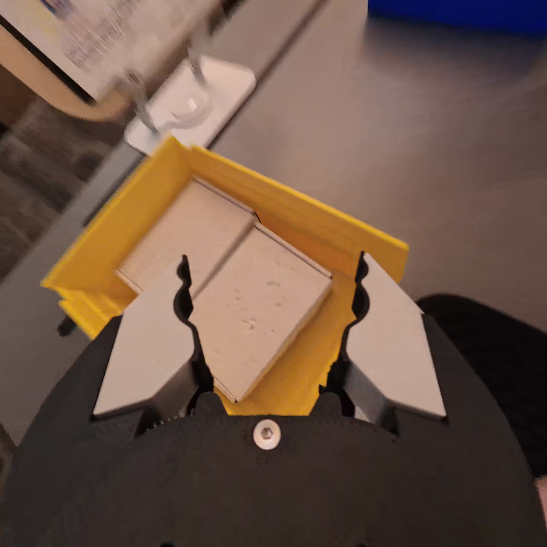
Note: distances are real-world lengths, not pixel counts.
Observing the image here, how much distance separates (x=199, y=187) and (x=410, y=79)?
0.35 meters

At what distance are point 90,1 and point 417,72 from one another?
0.41m

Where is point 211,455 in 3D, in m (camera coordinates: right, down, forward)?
(-0.013, 0.037, 0.047)

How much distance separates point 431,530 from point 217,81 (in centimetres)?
56.5

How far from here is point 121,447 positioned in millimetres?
52

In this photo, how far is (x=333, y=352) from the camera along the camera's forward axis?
0.26m

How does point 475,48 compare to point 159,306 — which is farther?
point 475,48

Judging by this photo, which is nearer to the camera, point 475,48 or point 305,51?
point 475,48

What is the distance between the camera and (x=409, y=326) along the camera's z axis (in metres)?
0.08

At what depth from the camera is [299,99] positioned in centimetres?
37.8

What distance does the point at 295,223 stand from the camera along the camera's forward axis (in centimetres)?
25.3

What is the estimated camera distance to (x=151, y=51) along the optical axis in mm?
254

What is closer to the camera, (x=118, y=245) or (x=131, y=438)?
(x=131, y=438)

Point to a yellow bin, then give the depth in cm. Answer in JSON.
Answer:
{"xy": [141, 223], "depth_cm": 28.7}

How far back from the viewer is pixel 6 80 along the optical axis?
5.397 ft

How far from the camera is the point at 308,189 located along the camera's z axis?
0.33 m

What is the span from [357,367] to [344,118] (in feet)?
1.29

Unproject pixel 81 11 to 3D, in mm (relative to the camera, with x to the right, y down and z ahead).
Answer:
(-180, -247, 218)
